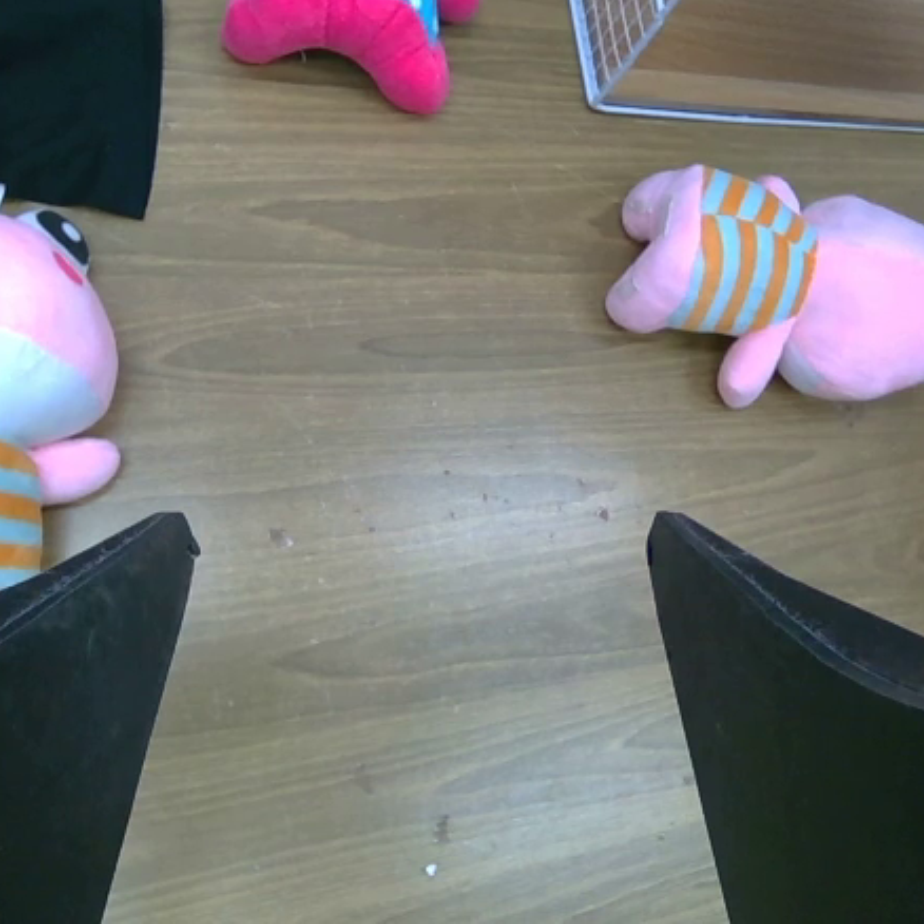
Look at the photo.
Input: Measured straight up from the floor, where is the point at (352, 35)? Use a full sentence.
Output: The point at (352, 35) is 4.6 centimeters above the floor.
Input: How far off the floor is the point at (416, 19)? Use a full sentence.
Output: The point at (416, 19) is 5.7 centimeters above the floor.
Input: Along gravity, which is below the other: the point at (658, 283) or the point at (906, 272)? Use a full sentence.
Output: Of the point at (658, 283) and the point at (906, 272), the point at (658, 283) is lower.
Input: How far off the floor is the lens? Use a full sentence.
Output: The lens's height over the floor is 39.3 centimeters.
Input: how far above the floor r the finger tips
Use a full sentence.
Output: To bring its tips level with the floor, the hand must descend 24.8 centimeters.
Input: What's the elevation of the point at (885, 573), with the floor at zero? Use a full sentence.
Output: Relative to the floor, the height of the point at (885, 573) is 0.0 centimeters.
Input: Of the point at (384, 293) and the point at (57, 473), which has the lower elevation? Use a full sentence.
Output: Of the point at (384, 293) and the point at (57, 473), the point at (384, 293) is lower.
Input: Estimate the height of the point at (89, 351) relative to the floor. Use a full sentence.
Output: Relative to the floor, the height of the point at (89, 351) is 5.5 centimeters.
